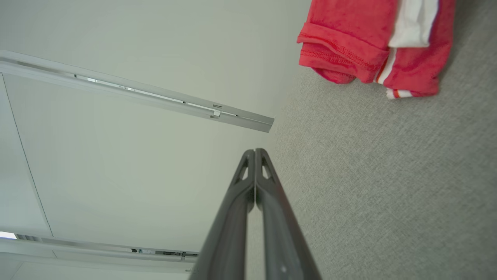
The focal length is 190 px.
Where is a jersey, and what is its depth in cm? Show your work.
Position in the image: (349, 38)
Edges: (301, 49), (450, 49)
Apparent span = 450 - 301 = 149 px
Actual span ~ 14.3 cm
Depth = focal length * actual span / apparent span = 190 * 14.3 / 149 = 18.2 cm
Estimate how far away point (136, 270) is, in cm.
118.7
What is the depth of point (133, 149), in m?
0.85
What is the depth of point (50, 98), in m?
0.70
